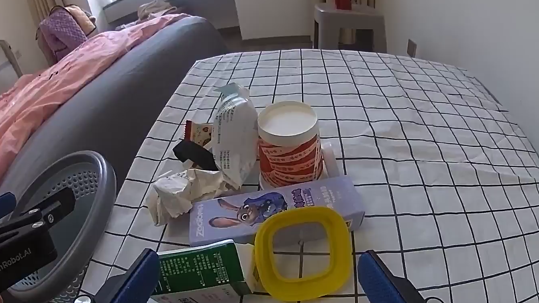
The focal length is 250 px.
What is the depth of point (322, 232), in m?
0.207
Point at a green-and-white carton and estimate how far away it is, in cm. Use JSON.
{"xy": [211, 273], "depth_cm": 16.2}
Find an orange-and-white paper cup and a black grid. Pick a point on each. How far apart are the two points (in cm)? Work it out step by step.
Orange-and-white paper cup: at (289, 126), depth ~ 19.9 cm
Black grid: at (467, 217), depth ~ 19.5 cm
Offset across the image ~ 21.8 cm
Depth offset = 19.9 - 19.5 = 0.4 cm
Distance = sqrt(offset across the image**2 + depth offset**2) = sqrt(21.8**2 + 0.4**2) = 21.8 cm
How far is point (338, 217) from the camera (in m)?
0.175
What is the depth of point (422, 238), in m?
0.194
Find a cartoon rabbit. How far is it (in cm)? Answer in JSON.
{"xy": [258, 210], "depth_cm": 20.8}
